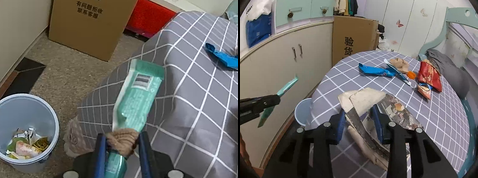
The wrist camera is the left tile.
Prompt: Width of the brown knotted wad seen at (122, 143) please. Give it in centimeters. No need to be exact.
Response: around 2 cm

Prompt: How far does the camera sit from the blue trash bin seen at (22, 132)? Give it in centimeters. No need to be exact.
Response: around 71 cm

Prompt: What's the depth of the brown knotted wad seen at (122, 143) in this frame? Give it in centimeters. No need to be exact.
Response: around 12 cm

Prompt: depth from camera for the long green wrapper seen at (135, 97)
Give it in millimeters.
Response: around 142 mm

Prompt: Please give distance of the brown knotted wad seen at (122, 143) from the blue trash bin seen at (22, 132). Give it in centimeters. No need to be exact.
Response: around 73 cm

